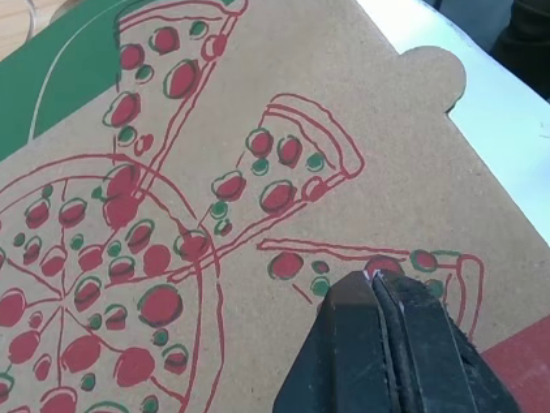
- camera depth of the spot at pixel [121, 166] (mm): 150
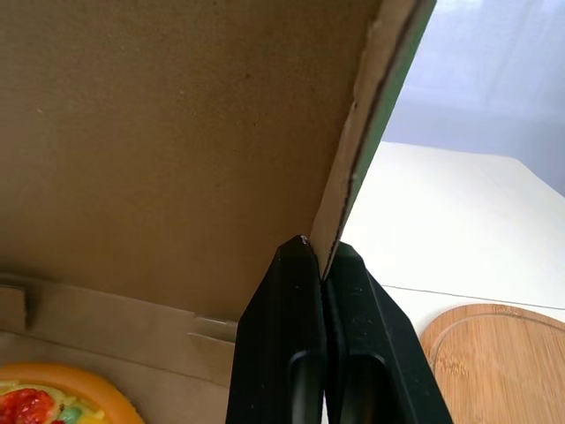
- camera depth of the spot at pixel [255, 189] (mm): 111
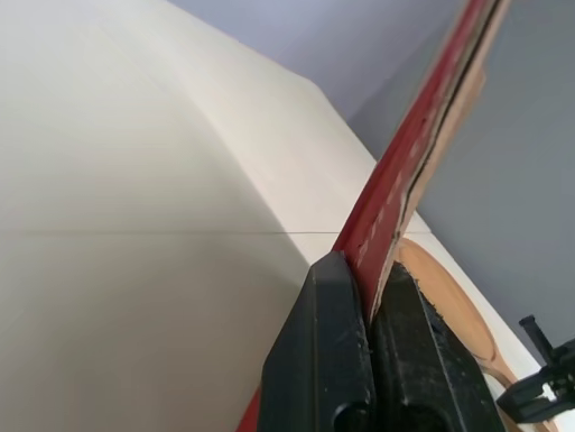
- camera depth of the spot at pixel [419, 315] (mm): 67
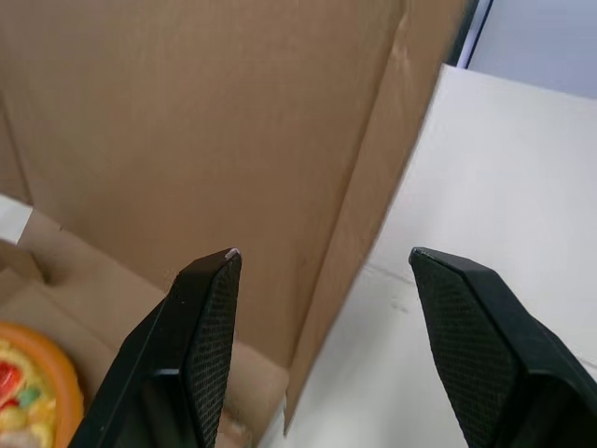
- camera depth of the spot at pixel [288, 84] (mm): 104
